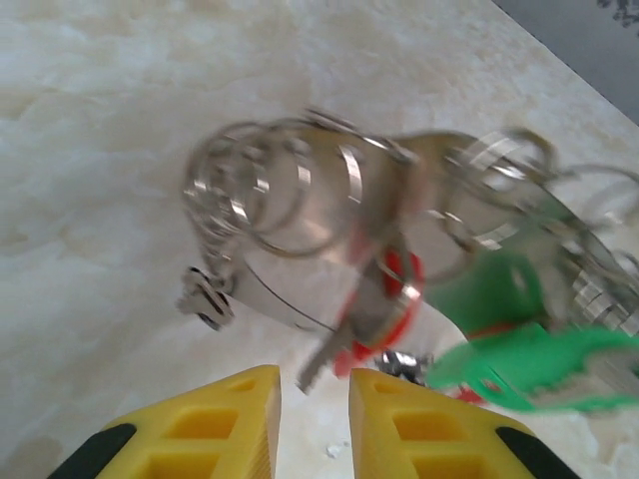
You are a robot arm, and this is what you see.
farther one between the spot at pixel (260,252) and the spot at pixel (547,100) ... the spot at pixel (547,100)
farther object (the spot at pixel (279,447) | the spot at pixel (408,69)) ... the spot at pixel (408,69)
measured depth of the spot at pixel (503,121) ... 14.1 inches
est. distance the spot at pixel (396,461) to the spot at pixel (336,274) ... 7.0 inches
